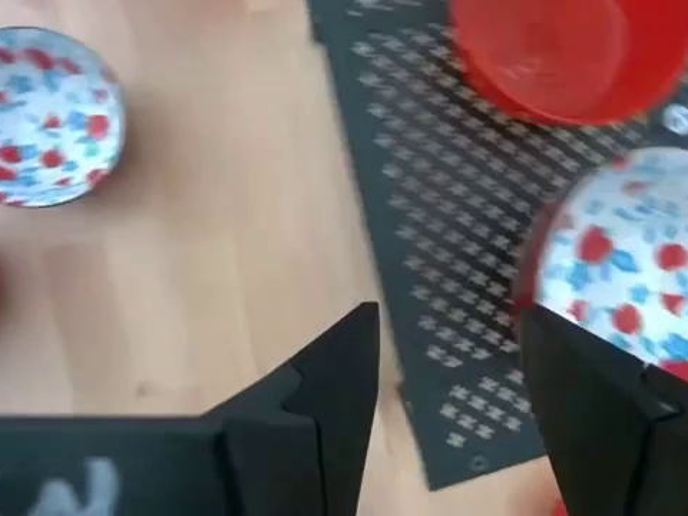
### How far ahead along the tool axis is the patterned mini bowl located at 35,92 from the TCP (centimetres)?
26.7

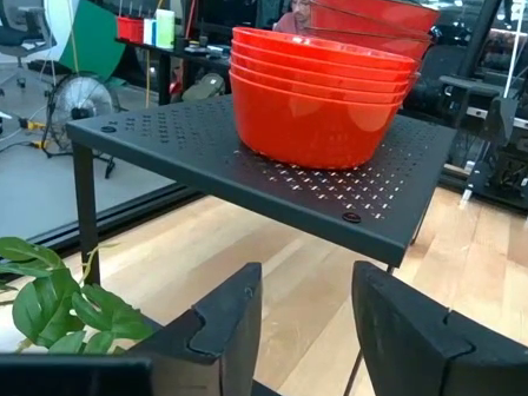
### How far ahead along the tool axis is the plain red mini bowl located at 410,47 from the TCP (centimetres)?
27.0

